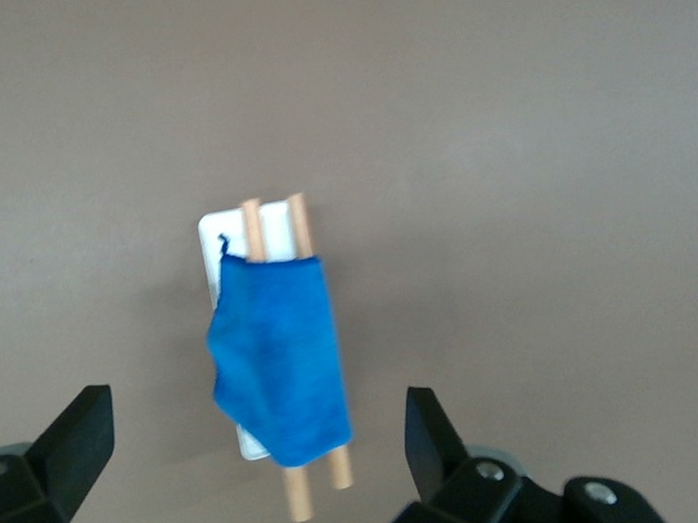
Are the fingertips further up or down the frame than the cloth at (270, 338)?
down
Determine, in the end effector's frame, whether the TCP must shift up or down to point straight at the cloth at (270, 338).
down
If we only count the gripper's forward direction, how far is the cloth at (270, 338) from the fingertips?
7.9 inches
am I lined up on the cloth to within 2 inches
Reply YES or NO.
YES
